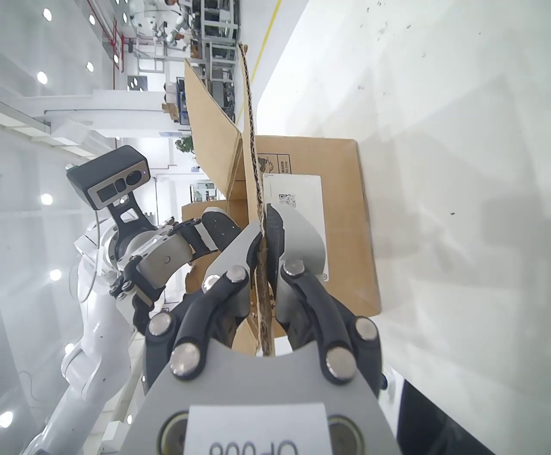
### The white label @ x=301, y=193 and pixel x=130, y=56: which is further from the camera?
Between the white label @ x=301, y=193 and pixel x=130, y=56, the greater distance from the camera belongs to pixel x=130, y=56.

